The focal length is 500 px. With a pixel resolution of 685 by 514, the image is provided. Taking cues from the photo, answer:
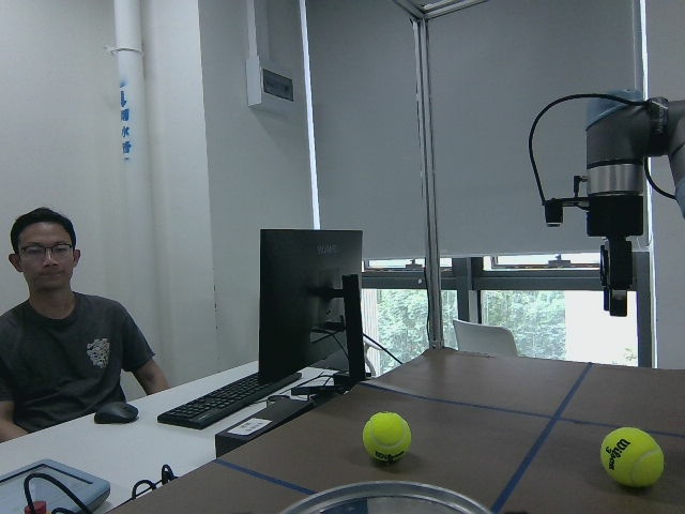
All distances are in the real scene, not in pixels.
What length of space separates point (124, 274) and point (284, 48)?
4.823 feet

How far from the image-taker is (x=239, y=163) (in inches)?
95.13

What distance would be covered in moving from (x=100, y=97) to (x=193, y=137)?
0.560 m

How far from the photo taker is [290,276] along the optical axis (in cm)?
106.9

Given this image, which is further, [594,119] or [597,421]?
[597,421]

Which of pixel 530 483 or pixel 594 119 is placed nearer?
pixel 530 483

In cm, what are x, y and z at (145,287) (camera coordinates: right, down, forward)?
(-95.7, 13.8, 241.0)

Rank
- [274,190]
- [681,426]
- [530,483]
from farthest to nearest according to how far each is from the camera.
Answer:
[274,190] > [681,426] > [530,483]

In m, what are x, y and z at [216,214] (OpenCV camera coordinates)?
(-0.578, -0.204, 2.286)

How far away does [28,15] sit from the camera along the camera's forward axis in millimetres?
2168

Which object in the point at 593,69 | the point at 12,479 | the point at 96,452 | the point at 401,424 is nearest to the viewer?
the point at 401,424

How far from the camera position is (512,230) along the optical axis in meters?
2.384

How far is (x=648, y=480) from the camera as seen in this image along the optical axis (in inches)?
22.85

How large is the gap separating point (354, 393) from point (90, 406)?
978 mm

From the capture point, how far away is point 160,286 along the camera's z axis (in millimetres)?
2445

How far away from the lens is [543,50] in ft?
7.424

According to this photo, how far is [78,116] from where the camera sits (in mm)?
2334

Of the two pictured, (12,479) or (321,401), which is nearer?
(12,479)

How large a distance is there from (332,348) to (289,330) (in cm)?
20.7

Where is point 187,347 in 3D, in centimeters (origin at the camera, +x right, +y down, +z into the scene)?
(-73.6, 42.1, 236.7)

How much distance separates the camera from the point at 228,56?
2394 mm

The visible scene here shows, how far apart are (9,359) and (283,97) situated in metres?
1.810

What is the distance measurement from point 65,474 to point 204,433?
0.955ft
